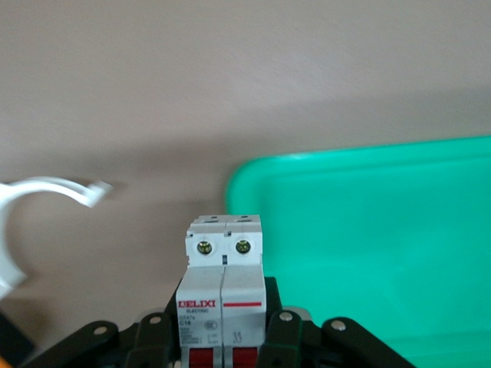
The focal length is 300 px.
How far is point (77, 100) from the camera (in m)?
0.26
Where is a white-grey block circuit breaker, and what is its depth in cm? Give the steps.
Location: (220, 297)
Edges: (177, 291), (265, 291)
Span in pixels = 265 - 177 = 88 px
True span: about 3.5 cm
Distance = focal length * true span / span in pixels = 300 * 3.5 / 88 = 11.9 cm
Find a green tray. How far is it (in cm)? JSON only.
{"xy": [377, 231], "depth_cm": 29.3}
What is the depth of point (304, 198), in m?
0.28
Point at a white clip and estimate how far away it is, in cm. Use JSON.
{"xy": [87, 195], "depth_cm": 26.3}
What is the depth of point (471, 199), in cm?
28.8
